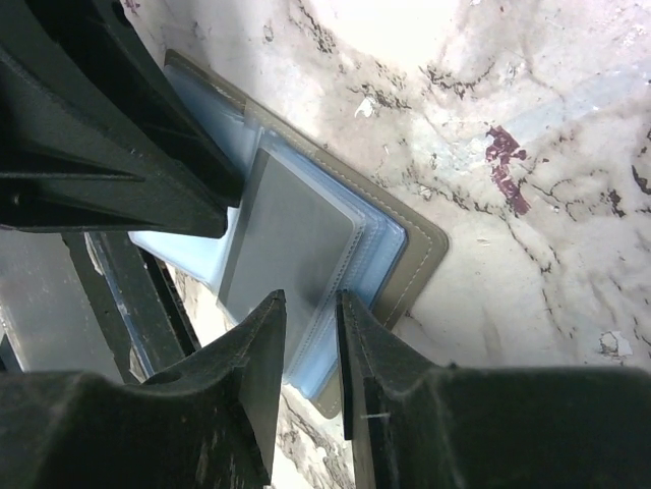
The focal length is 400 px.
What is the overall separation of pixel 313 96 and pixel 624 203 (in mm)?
102

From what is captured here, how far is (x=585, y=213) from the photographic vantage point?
0.102m

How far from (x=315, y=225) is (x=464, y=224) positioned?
5.8 cm

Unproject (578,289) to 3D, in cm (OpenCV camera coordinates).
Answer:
(6.8, 1.2, 10.8)

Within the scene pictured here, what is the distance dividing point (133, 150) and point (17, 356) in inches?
27.93

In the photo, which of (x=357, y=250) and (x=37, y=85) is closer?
(x=37, y=85)

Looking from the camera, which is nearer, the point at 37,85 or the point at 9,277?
the point at 37,85

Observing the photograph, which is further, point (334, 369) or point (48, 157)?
point (334, 369)

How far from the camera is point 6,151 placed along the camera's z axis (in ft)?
0.430

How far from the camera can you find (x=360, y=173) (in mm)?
142

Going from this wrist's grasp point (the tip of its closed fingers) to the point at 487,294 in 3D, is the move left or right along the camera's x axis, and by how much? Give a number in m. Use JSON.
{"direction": "right", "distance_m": 0.056}

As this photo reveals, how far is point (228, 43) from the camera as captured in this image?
0.167 m

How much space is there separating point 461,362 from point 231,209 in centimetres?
11.8

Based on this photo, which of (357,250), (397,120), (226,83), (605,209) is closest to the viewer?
(605,209)

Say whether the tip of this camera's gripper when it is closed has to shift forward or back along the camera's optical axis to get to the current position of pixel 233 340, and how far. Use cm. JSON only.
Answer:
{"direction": "back", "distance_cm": 5.2}

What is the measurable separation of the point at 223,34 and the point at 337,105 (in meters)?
0.067

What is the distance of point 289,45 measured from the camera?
5.79 inches

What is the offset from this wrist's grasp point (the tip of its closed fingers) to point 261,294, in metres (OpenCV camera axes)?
(-0.026, 0.003, 0.040)

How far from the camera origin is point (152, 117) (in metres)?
0.159

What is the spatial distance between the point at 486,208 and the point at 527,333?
0.131ft

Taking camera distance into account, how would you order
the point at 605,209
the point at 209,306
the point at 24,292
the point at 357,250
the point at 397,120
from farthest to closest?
1. the point at 24,292
2. the point at 209,306
3. the point at 357,250
4. the point at 397,120
5. the point at 605,209

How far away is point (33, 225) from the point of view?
142 mm

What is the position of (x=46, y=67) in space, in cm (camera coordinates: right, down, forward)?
(-8.0, -5.1, 11.1)

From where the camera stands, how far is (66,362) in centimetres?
46.6

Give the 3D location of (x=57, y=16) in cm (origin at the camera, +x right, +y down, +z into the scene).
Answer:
(-9.4, -8.0, 13.7)

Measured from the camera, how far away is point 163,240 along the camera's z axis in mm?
219

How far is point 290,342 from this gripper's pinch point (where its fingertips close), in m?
0.040
